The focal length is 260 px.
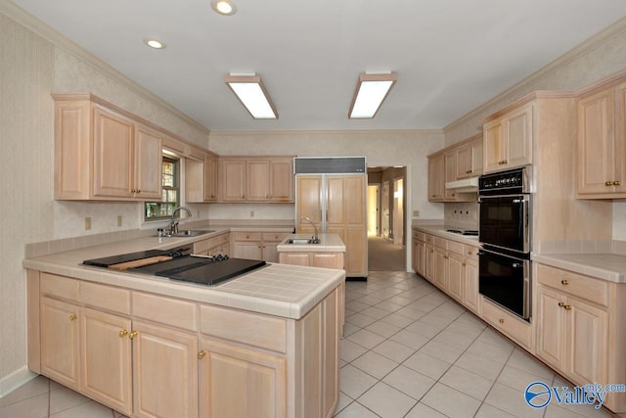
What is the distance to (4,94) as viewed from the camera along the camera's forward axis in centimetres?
186

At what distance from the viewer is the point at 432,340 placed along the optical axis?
2.65 meters

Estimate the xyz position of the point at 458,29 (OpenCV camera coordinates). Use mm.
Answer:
(1194, -1471, 2176)

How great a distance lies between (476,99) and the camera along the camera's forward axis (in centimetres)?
366

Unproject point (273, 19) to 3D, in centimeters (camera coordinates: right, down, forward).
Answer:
(-31, -147, 205)

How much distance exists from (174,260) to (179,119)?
3.12 metres

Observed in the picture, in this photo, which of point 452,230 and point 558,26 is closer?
point 558,26

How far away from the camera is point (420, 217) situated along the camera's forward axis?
5070 mm

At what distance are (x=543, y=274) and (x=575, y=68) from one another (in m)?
1.97

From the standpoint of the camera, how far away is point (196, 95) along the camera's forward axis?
353cm

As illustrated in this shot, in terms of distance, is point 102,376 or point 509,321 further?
point 509,321

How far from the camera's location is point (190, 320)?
131cm

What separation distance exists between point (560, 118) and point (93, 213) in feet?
14.2

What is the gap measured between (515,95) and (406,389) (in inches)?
138

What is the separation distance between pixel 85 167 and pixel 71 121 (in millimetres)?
406

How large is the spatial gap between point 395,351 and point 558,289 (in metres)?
1.38

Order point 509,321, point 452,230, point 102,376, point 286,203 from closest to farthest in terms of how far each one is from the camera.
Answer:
point 102,376, point 509,321, point 452,230, point 286,203

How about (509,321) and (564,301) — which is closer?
(564,301)

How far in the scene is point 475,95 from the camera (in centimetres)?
353

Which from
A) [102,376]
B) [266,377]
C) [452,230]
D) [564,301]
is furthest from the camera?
[452,230]

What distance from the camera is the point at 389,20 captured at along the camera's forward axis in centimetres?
206

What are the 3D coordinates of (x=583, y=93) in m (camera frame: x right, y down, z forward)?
(2.17, -0.93, 2.12)

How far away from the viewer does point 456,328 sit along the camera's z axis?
2902 millimetres
